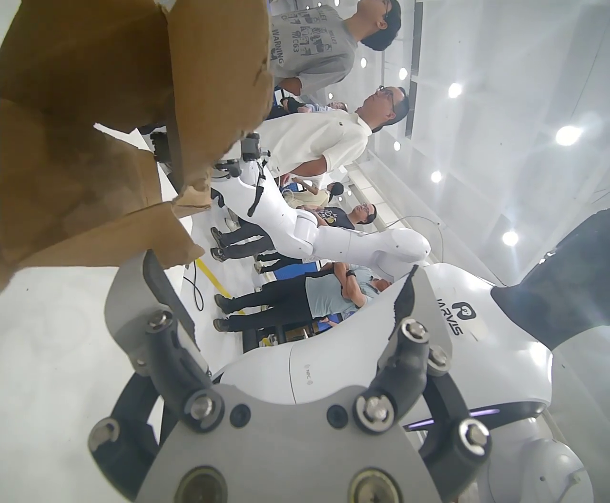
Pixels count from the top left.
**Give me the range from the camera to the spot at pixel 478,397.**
31.0 cm

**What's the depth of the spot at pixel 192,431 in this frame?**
5.3 cm

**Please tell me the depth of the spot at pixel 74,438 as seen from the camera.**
21.3 cm

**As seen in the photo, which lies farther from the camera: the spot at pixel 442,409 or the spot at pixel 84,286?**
the spot at pixel 84,286

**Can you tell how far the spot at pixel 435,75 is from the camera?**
291.5 cm

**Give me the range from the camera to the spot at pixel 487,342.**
32.5 cm

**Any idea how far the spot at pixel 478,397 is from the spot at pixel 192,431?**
42.5 cm

